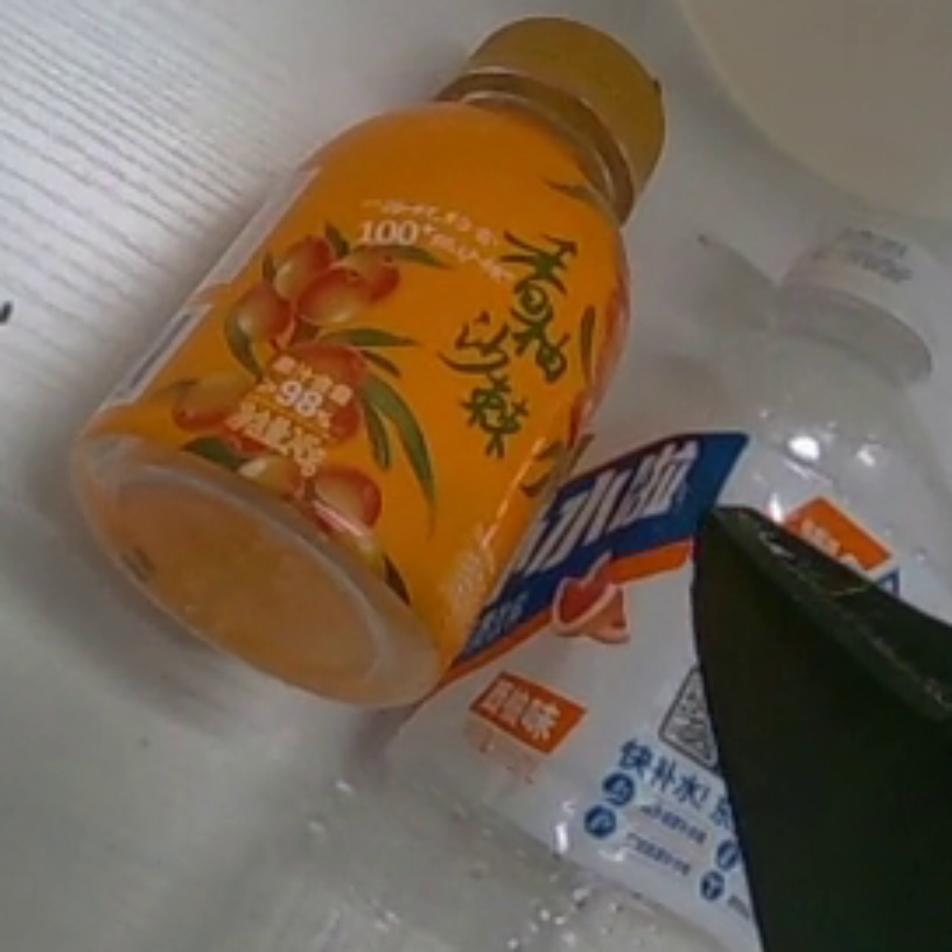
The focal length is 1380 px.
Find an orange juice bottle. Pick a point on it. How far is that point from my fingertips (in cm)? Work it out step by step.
Where the fingertips would meet: at (305, 535), depth ≈ 14.9 cm
Orange juice bottle: at (330, 453), depth ≈ 17.7 cm
Ahead = object depth - fingertip depth = 17.7 - 14.9 = 2.8 cm
Right of the fingertips ≈ 0.2 cm
Down from the fingertips ≈ -0.7 cm
Straight-line distance = sqrt(ahead^2 + right^2 + down^2) = sqrt(2.8^2 + 0.2^2 + (-0.7)^2) = 2.9 cm
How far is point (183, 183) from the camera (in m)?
0.248
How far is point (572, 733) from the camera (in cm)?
20.7
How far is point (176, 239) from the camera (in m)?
0.247
